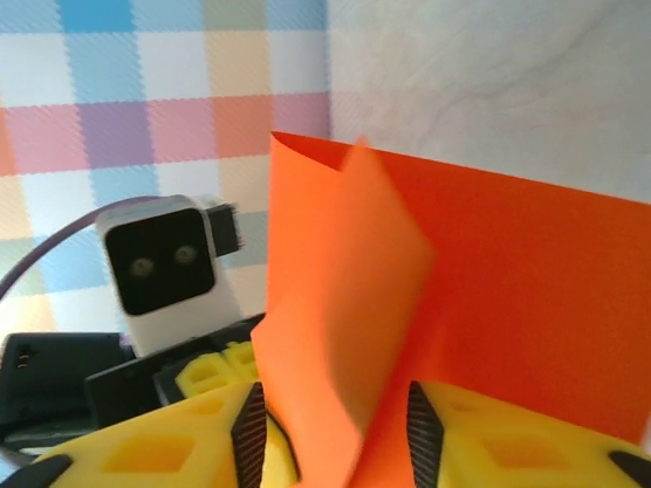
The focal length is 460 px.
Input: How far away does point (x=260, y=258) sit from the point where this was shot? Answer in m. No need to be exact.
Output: 0.72 m
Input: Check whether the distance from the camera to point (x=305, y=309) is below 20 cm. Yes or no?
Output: yes
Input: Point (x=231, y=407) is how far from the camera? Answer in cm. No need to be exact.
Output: 8 cm
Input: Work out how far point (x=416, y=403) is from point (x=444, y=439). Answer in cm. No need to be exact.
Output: 2 cm
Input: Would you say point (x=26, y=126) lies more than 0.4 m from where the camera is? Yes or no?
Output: yes
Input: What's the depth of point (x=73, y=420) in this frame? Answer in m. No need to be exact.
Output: 0.24 m
